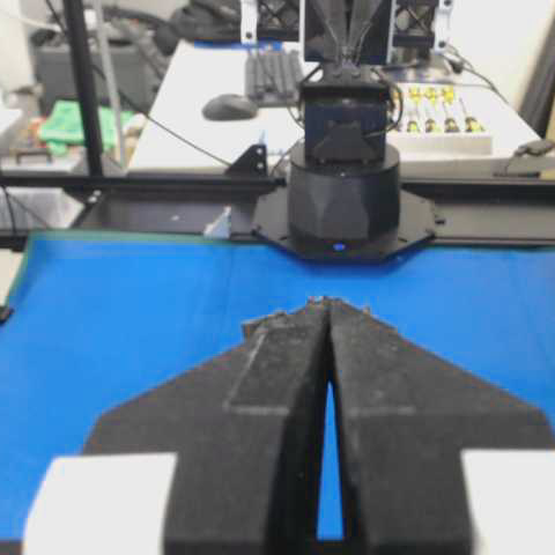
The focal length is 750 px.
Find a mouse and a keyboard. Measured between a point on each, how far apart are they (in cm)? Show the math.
Mouse: at (229, 106), depth ≈ 132.2 cm
Keyboard: at (275, 79), depth ≈ 147.7 cm
Offset across the image ≈ 11.5 cm
Depth offset = 147.7 - 132.2 = 15.5 cm
Total distance = √(offset across the image² + depth offset²) = √(11.5² + 15.5²) = 19.3 cm
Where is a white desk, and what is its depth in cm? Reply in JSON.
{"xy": [193, 128], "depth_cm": 127.5}
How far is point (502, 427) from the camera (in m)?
0.077
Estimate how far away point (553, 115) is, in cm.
291.1
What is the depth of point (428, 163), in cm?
119.3
